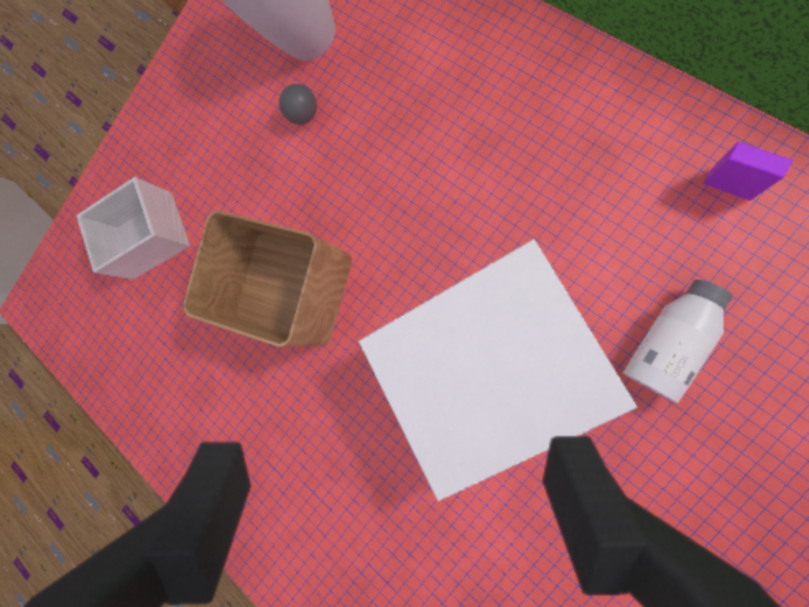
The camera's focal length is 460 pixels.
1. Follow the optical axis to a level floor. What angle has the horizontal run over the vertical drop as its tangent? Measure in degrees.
17
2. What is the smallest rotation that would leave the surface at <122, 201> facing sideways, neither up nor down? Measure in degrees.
1
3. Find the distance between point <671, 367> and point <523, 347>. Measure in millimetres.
118
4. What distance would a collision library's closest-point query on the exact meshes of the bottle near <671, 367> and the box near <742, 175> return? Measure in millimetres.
83
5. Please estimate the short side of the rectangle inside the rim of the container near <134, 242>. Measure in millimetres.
67
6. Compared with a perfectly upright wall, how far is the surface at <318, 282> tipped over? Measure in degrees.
0
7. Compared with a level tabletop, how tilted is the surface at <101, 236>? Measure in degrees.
90
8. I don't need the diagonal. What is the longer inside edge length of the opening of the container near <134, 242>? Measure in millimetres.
83
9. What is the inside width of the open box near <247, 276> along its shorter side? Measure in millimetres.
100
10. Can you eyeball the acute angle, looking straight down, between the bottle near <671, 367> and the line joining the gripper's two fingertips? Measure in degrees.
58
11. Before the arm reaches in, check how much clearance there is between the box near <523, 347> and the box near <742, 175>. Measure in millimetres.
151
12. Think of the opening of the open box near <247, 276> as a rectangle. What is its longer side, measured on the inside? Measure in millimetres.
116
